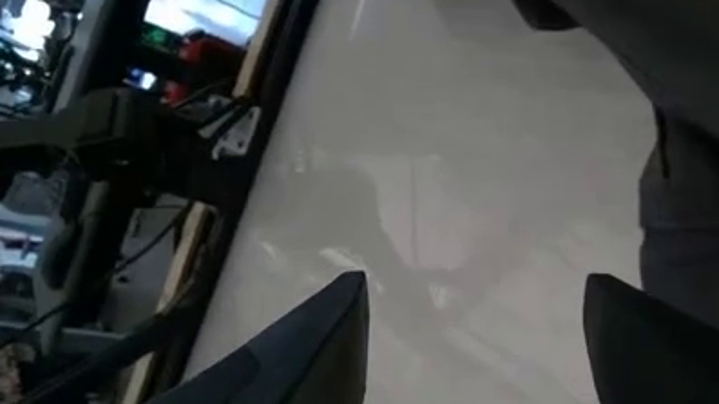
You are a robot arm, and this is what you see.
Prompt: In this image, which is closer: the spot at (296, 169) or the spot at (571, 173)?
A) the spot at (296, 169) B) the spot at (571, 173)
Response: B)

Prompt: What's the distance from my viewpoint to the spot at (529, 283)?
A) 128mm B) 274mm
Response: B)

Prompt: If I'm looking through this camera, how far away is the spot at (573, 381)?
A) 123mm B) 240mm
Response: B)

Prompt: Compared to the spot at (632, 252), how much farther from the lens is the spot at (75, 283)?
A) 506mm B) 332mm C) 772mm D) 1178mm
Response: C)

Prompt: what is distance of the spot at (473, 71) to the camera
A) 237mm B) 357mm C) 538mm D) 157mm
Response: B)

